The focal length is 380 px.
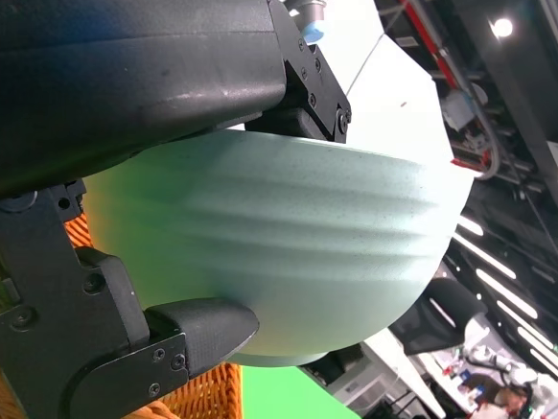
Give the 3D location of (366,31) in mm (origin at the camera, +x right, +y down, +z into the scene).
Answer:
(473, -962, 1988)

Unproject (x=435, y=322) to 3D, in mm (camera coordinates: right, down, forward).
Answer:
(791, 571, 1861)

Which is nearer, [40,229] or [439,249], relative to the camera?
[40,229]

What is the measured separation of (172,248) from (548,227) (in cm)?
587.2

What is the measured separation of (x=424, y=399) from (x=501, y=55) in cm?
390.7

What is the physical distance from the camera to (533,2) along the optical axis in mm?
3044

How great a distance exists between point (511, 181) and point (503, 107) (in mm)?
1119

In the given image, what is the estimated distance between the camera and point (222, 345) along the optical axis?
0.10 m

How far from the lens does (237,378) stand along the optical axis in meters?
0.30

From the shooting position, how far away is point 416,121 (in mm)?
2204

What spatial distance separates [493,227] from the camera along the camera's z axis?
526.2 cm

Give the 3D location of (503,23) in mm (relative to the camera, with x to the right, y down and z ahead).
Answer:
(2159, -1789, 3459)

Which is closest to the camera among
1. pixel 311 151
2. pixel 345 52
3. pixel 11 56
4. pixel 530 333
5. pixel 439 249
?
pixel 11 56

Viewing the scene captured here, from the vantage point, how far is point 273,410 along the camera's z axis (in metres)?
0.47

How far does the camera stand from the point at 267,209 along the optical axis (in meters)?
0.10

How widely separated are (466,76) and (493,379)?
12.249 feet

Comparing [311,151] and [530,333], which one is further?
[530,333]

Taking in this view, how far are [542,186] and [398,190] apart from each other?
5.96 meters

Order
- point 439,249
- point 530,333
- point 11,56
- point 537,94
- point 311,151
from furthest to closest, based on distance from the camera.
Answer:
1. point 530,333
2. point 537,94
3. point 439,249
4. point 311,151
5. point 11,56

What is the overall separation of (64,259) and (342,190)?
66mm

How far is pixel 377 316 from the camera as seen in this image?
124 millimetres

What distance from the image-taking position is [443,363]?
2534mm

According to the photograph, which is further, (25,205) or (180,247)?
(180,247)
